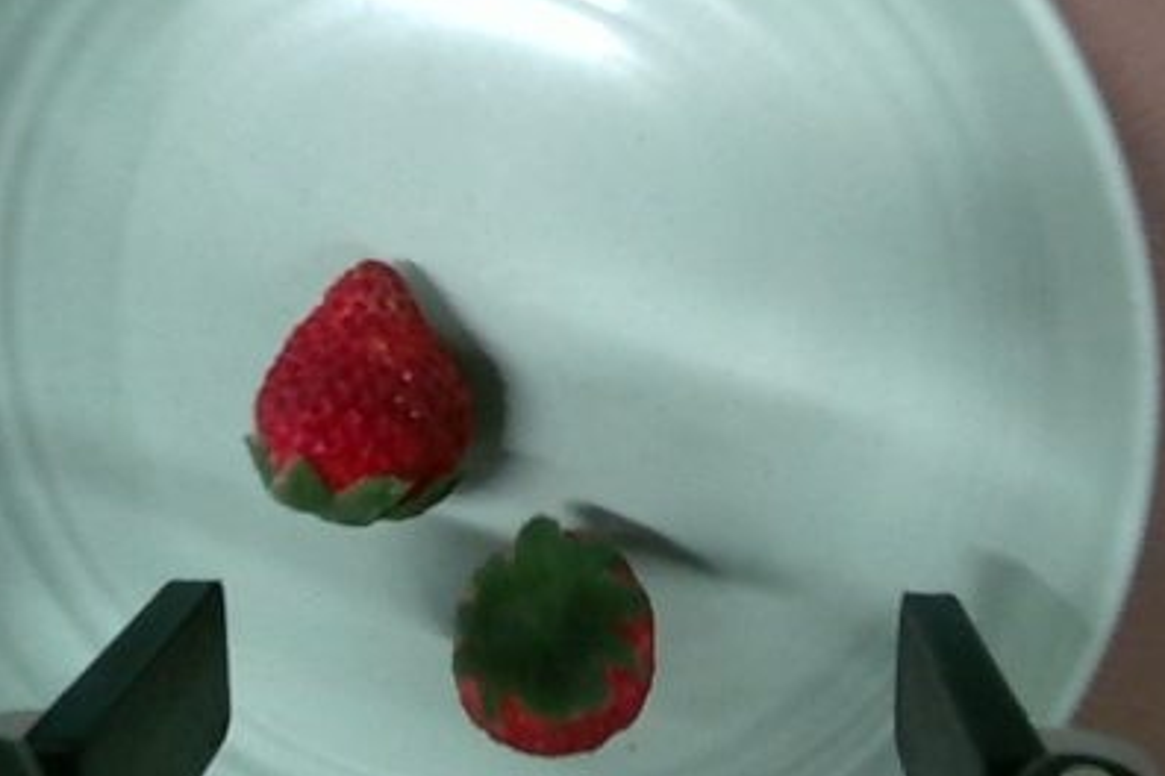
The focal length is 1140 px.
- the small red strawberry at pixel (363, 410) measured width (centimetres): 3.1
